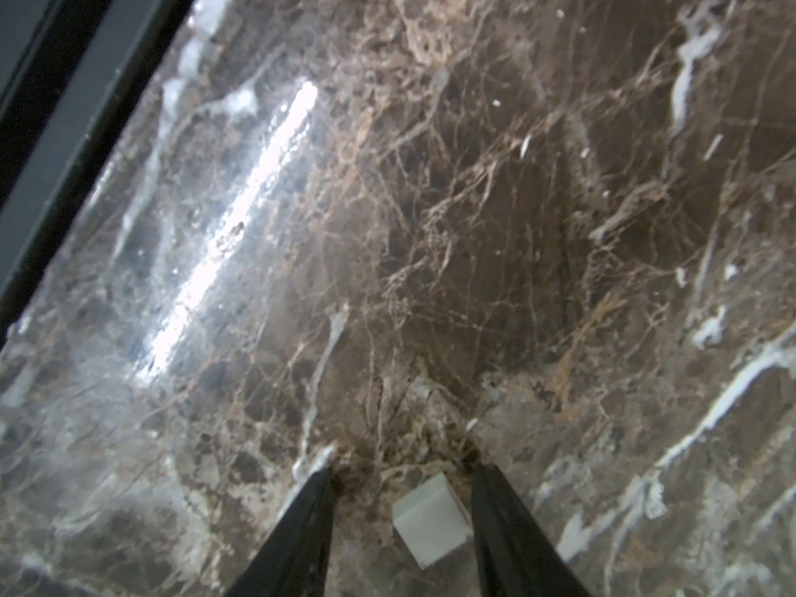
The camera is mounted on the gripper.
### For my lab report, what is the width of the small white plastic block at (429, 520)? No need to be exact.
2 cm

